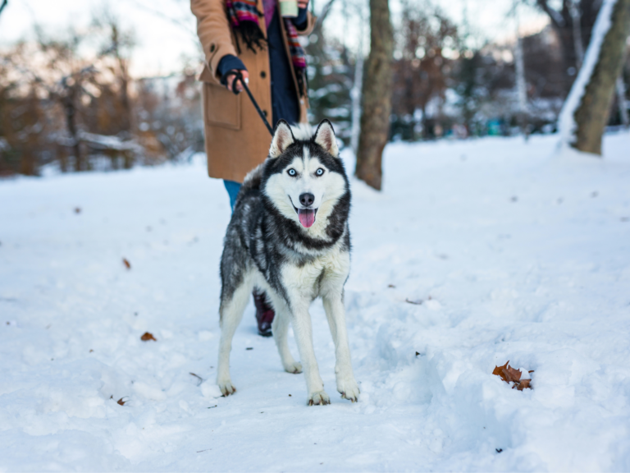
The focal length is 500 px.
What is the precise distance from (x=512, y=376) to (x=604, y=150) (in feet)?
42.6

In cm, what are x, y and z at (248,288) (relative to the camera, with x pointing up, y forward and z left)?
(-31, 294, 40)

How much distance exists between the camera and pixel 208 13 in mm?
3226

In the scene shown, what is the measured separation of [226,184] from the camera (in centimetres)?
374

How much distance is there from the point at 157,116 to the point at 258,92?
32.7 meters

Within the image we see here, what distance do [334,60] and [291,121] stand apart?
812 inches

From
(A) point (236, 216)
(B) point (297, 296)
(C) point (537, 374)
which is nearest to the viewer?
(C) point (537, 374)

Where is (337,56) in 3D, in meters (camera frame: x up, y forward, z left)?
(8.33, 22.94, -1.03)

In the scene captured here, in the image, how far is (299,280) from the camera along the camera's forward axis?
2.52 meters

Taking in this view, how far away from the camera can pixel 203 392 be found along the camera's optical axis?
2791 mm

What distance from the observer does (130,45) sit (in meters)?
25.4

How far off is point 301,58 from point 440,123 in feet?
95.3

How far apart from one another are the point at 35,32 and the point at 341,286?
26.2 meters

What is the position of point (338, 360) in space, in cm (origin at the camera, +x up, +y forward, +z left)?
(-63, 253, -12)

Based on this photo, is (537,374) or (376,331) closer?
(537,374)

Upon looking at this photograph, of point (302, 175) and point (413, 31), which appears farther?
point (413, 31)

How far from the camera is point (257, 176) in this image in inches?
122

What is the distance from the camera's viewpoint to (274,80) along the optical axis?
3.51 m

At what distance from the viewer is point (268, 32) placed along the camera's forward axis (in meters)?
3.46

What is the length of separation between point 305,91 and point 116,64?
26.2 meters

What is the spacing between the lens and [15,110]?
2642 centimetres

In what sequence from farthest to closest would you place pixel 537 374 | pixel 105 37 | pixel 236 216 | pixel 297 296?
pixel 105 37, pixel 236 216, pixel 297 296, pixel 537 374
